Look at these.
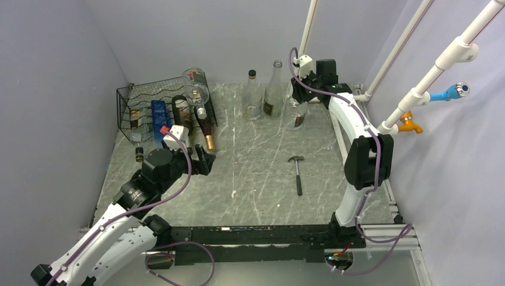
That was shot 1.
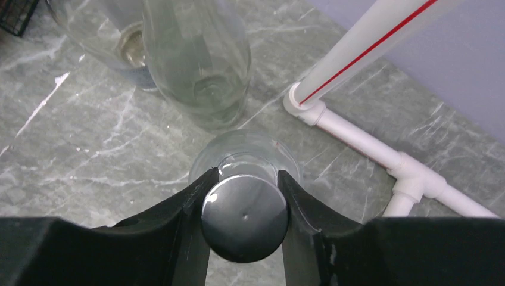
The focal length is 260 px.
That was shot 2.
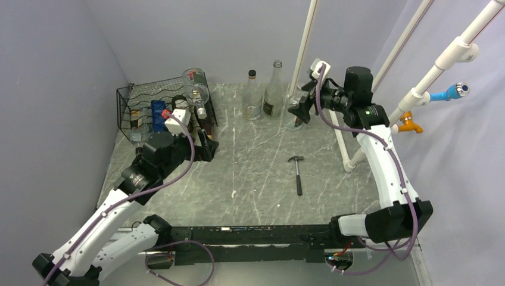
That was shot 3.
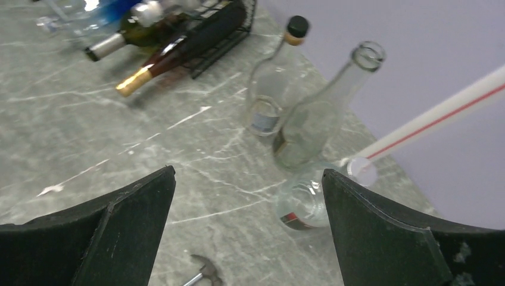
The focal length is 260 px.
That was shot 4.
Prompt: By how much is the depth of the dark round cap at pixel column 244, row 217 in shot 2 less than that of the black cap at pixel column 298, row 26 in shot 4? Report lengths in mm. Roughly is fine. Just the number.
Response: 217

